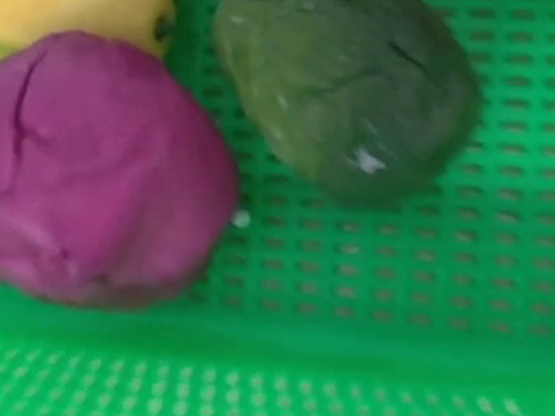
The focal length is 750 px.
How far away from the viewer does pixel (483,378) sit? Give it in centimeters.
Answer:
Somewhere near 21.3cm.
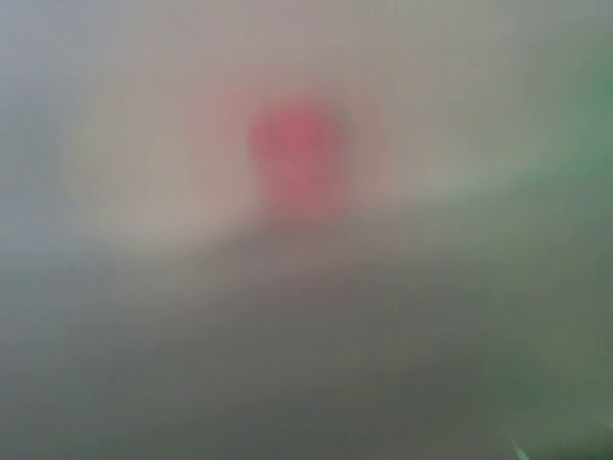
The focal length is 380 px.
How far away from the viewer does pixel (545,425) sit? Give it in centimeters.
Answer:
Somewhere near 24.2cm.
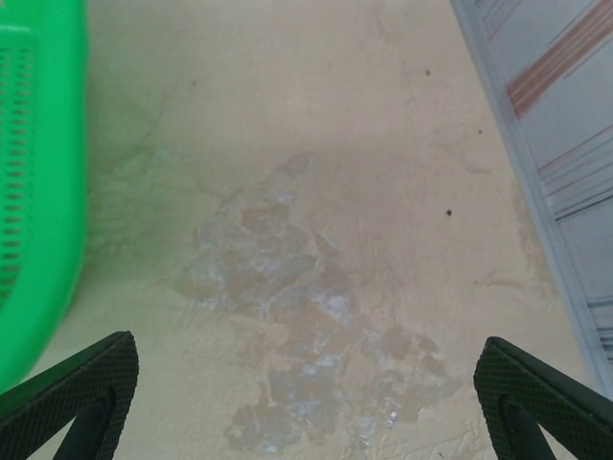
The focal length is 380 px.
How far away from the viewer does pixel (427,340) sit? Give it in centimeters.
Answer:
Somewhere near 22.3cm.
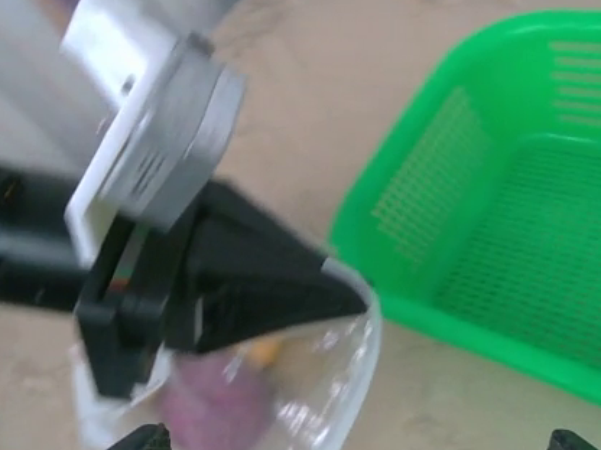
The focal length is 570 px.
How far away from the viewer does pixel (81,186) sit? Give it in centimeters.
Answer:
Somewhere near 17.1cm.
